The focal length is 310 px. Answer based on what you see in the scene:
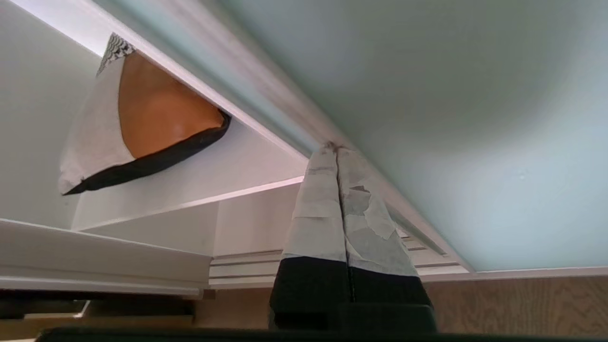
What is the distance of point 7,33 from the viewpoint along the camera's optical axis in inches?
25.63

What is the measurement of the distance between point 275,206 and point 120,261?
450mm

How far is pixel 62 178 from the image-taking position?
563 mm

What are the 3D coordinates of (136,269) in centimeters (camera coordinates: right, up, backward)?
(-47.7, -26.9, -84.2)

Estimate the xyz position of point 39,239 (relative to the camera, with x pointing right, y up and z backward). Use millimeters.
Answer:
(-589, -146, -661)

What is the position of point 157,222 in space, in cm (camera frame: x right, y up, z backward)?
(-44.7, -15.0, -90.7)

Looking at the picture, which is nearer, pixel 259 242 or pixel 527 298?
pixel 527 298

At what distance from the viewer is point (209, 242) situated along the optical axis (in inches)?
41.84

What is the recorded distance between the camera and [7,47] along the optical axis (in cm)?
64.8

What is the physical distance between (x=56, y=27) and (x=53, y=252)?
20.87 inches

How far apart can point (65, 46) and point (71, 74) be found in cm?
6.8

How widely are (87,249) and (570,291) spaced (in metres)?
1.121

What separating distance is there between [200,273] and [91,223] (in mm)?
458

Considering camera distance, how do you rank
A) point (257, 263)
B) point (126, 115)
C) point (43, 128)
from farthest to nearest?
point (257, 263) > point (43, 128) > point (126, 115)

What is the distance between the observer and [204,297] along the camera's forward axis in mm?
1081

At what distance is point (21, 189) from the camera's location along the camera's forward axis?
63.4 cm

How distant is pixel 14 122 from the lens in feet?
2.102

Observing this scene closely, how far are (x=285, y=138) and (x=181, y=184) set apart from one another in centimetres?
40.2

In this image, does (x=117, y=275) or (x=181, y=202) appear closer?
(x=181, y=202)

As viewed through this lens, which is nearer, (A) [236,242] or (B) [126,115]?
(B) [126,115]

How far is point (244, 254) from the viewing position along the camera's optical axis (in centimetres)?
99.8

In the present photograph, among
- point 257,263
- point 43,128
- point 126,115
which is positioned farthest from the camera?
point 257,263

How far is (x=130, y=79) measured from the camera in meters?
0.490
